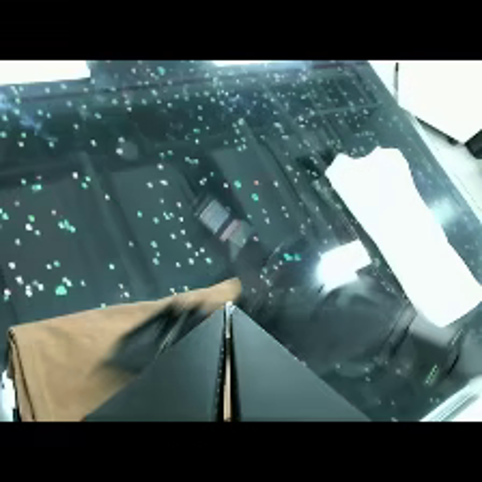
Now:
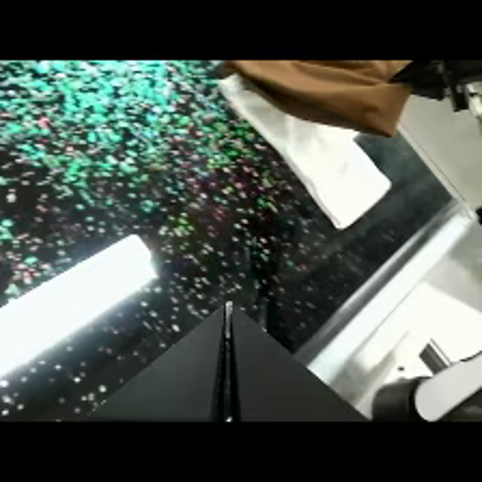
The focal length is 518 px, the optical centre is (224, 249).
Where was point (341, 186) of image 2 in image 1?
[437, 289]
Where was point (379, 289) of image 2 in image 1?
[469, 400]
